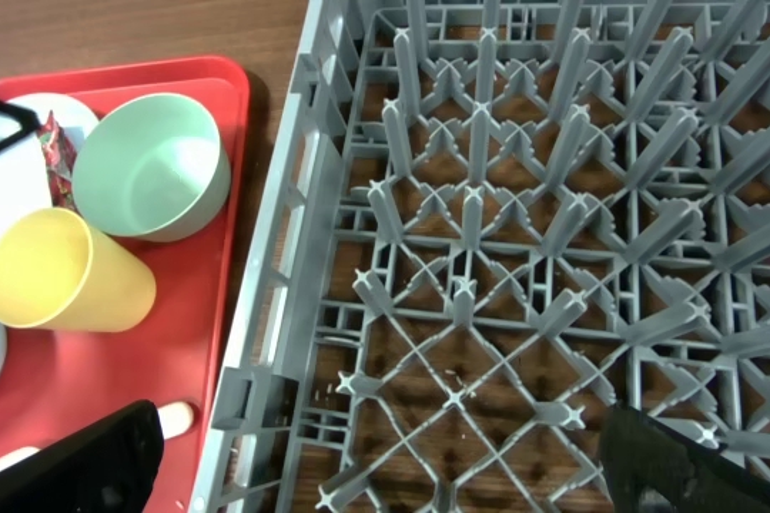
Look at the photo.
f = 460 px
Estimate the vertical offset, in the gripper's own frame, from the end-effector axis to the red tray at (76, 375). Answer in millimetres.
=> 155 mm down
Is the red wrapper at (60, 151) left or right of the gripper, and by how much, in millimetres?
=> 272 mm left
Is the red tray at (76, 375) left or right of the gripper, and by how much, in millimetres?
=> 231 mm left
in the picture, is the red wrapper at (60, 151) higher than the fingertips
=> yes
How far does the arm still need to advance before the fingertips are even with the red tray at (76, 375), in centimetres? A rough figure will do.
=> 20 cm
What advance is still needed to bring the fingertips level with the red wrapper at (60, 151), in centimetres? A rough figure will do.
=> 31 cm
